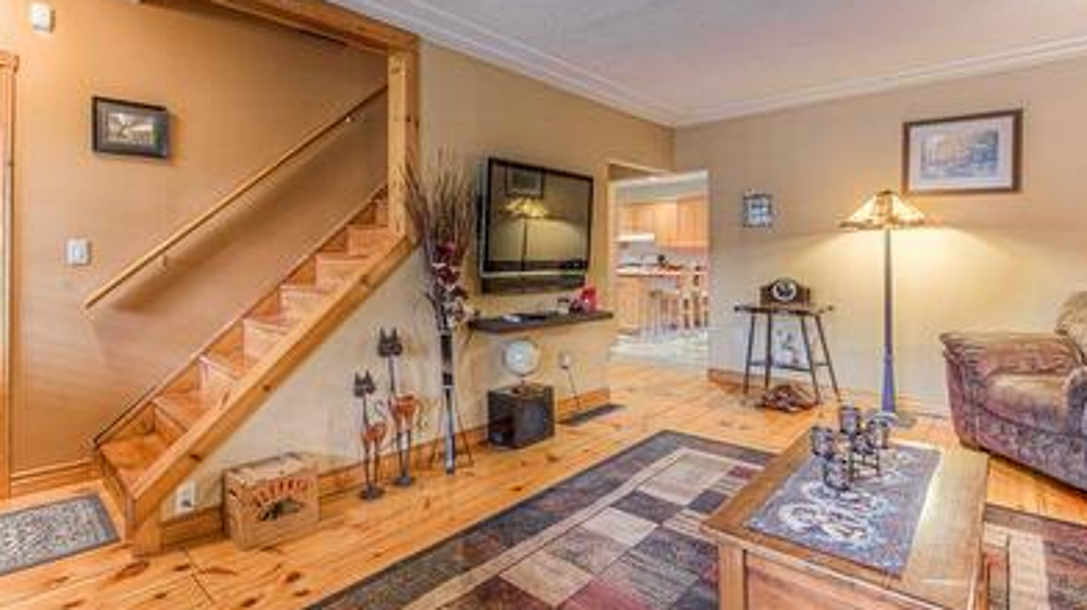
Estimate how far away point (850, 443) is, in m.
1.838
